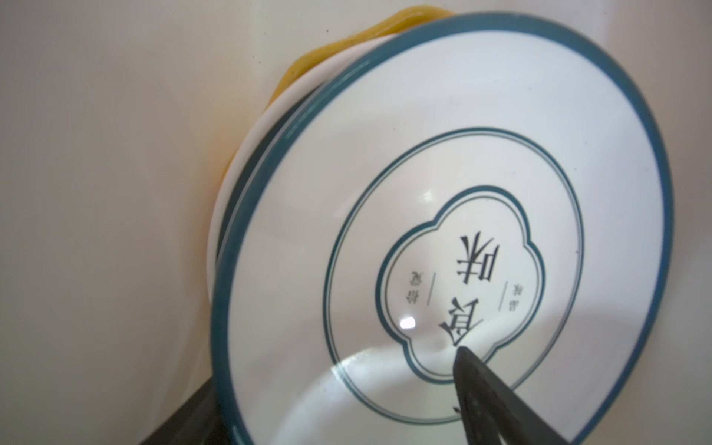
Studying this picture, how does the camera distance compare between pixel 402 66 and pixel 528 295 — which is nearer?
pixel 402 66

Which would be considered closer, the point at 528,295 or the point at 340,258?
the point at 340,258

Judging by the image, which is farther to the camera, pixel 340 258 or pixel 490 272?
pixel 490 272

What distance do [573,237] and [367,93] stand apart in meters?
0.107

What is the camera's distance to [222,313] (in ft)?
0.206

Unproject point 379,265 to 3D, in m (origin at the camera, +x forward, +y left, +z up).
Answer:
(0.082, -0.009, -0.014)

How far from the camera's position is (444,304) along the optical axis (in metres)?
0.092

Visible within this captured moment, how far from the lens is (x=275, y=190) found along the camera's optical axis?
6.6 centimetres

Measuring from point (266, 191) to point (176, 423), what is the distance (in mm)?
58

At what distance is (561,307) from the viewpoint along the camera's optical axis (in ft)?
0.366

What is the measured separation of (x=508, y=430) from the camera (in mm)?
63

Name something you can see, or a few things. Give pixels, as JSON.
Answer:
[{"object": "plastic bin", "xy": [96, 193]}]

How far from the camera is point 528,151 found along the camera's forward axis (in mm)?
92

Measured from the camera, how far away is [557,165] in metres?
0.097

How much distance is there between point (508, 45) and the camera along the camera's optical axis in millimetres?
75

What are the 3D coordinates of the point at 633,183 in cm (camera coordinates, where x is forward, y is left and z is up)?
(10.3, -11.6, 1.4)

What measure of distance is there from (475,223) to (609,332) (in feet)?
0.301

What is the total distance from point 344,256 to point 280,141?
0.036m
